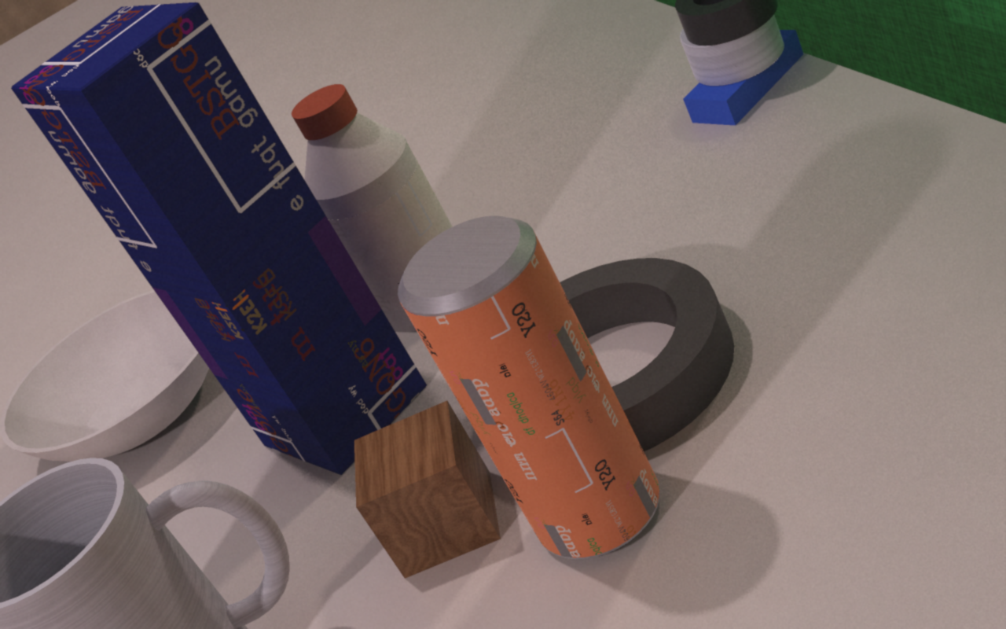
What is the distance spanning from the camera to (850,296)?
1.881 ft

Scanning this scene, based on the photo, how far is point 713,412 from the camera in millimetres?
552

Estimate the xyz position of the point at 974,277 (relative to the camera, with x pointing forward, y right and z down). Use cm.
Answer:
(54.9, 19.5, -1.5)

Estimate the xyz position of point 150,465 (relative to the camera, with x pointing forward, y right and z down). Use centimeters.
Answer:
(70.6, -18.8, 8.1)

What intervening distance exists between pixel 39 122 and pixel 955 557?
0.404m

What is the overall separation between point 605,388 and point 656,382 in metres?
0.060

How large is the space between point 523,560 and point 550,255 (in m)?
0.217

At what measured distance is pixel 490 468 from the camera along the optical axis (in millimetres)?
584

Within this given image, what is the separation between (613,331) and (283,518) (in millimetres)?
178

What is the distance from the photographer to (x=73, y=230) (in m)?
1.026

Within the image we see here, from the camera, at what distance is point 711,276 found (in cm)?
62.8

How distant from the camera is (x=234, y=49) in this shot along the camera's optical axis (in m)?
1.216

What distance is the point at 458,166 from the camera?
2.732 ft

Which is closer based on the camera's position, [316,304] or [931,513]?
[931,513]

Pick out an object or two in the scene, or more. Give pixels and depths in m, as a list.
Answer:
- bottle (368, 192): 0.654 m
- mug (122, 555): 0.481 m

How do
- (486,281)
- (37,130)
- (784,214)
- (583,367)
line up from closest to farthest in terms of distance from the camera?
(486,281) < (583,367) < (784,214) < (37,130)

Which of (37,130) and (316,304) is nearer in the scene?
(316,304)

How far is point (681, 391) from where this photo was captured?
1.787 feet
